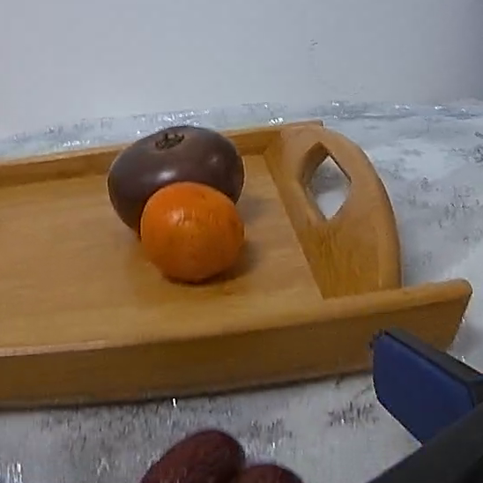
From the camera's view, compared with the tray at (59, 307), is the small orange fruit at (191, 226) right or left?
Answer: Right
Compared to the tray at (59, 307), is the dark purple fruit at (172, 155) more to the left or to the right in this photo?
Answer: Right
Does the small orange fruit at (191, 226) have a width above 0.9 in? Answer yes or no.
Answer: Yes
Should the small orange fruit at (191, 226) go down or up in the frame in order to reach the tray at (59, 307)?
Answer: Down
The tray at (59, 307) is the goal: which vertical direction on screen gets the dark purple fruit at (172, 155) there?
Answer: Down
